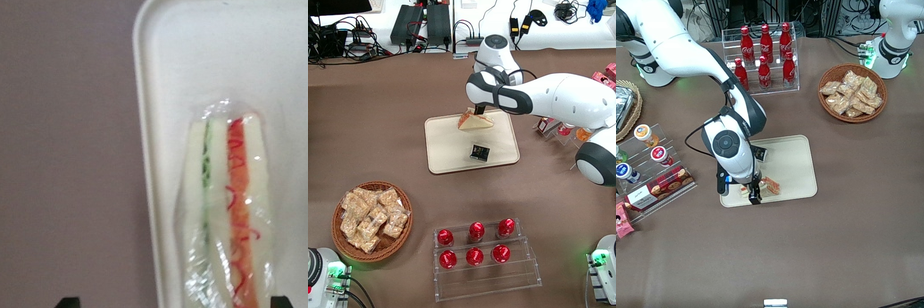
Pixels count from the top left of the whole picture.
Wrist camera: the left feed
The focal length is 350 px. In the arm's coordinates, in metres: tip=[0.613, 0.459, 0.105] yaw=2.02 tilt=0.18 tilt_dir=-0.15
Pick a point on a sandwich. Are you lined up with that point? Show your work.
Sandwich: at (229, 241)
Where the gripper would land: (196, 236)
Error right in the picture ~ 0.022 m
Error up in the picture ~ -0.001 m
Picture right, in the arm's axes = (cos(yaw), sin(yaw)) = (cos(2.02), sin(2.02)) = (-0.434, 0.901)
Picture up, in the arm's axes = (-sin(yaw), cos(yaw)) = (-0.901, -0.434)
Move = error right * picture right + error up * picture up = 0.022 * (-0.434, 0.901) + (-0.001) * (-0.901, -0.434) = (-0.009, 0.020) m
New position = tip + move = (0.613, 0.459) + (-0.009, 0.020) = (0.604, 0.479) m
Distance to move = sqrt((-0.009)**2 + 0.020**2) = 0.022 m
Lined up (within 0.02 m)? 0.022 >= 0.02, so no
